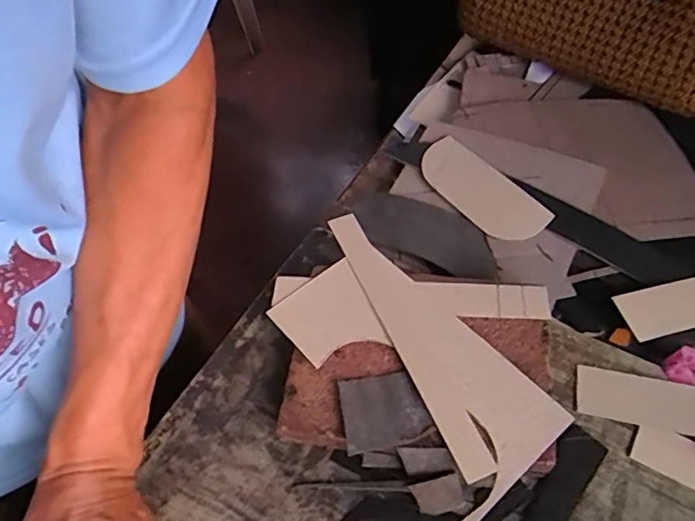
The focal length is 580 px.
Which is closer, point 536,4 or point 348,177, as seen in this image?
point 536,4

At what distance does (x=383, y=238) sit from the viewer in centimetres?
52.1

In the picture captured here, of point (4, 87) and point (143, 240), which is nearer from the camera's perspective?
point (4, 87)

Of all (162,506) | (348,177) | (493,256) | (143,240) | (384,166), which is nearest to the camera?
(143,240)

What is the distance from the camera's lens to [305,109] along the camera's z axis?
2055mm

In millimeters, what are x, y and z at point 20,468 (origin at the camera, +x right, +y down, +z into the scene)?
(-236, 150, 417)

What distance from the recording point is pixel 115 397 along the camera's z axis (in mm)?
324

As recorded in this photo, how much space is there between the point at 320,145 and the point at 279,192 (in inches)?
10.21

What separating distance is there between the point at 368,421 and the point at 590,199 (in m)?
0.294

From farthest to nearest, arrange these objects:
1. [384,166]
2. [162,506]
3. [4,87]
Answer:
[384,166]
[162,506]
[4,87]

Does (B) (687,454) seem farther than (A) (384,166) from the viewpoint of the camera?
No

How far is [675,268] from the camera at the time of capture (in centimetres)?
47.7

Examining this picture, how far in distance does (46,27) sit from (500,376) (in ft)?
1.085

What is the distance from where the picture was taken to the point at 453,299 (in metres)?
0.440

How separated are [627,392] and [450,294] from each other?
14.1 cm

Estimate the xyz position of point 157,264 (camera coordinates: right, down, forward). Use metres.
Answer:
(-0.106, 0.002, 0.324)

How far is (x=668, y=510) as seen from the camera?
36.5cm

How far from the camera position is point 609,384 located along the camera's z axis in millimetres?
414

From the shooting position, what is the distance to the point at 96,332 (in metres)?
0.319

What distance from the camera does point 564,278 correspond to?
1.571ft

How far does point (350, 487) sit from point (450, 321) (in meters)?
0.138

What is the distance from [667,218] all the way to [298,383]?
34.7 cm

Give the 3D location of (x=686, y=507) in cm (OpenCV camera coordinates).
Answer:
(21.5, 15.7, 36.6)
